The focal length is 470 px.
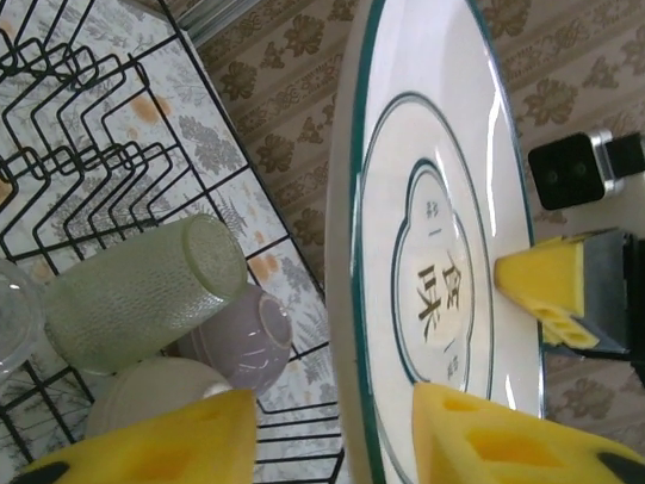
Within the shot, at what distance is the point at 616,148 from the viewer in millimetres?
254

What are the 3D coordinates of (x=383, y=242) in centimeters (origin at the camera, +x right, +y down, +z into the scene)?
(1.5, 0.0, 11.2)

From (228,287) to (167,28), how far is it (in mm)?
578

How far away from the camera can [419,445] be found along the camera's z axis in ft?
0.282

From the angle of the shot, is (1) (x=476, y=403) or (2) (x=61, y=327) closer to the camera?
(1) (x=476, y=403)

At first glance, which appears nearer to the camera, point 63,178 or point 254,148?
point 63,178

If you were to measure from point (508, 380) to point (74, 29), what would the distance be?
53.8cm

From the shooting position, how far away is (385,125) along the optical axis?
11.8 cm

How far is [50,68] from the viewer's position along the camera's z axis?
42.2 centimetres

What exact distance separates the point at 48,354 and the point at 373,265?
29.4cm

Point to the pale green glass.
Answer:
(144,298)

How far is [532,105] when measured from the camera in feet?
2.166

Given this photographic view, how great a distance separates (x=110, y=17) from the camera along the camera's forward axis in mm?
564

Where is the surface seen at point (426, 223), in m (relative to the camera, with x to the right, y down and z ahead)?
(0.033, -0.006, 0.146)

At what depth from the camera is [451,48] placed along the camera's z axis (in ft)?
0.518

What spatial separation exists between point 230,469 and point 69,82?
0.465 meters

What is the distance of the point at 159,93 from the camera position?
0.589 m

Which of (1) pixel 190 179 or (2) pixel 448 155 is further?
(1) pixel 190 179
